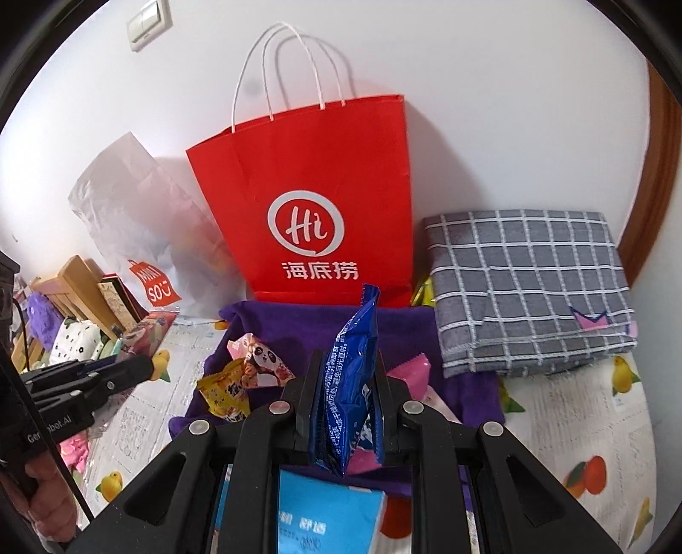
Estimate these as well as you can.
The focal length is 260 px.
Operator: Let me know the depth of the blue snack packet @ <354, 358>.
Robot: I'd say 9.4 cm.
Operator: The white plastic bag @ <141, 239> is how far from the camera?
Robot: 25.4 cm or so.
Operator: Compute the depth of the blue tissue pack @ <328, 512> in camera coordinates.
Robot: I'd say 15.0 cm.
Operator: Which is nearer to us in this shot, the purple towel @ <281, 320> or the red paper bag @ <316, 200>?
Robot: Should be the red paper bag.
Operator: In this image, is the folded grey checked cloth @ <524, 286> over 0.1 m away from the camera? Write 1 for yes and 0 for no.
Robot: 1
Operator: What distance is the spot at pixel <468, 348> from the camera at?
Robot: Maybe 24.6 cm.
